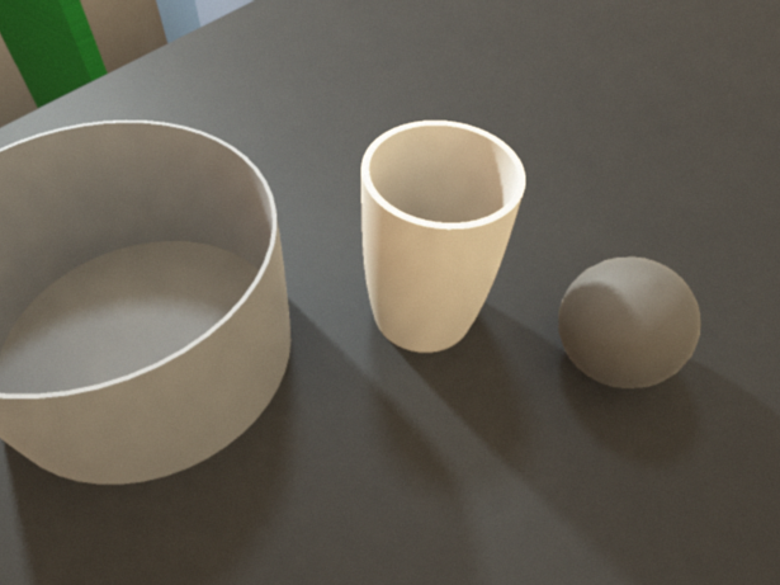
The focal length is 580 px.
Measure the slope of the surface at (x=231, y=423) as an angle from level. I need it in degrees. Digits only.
88

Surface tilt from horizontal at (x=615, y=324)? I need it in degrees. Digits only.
49

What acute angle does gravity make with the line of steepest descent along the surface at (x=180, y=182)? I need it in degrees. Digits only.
1

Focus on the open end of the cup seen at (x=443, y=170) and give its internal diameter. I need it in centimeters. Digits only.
5.6

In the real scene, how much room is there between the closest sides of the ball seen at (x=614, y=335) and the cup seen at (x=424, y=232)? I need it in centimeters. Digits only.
3.2

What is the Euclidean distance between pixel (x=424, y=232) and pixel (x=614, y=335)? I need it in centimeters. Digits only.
8.9

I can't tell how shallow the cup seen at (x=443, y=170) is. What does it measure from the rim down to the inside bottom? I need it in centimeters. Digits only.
8.2

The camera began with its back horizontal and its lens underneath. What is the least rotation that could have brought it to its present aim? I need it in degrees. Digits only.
38

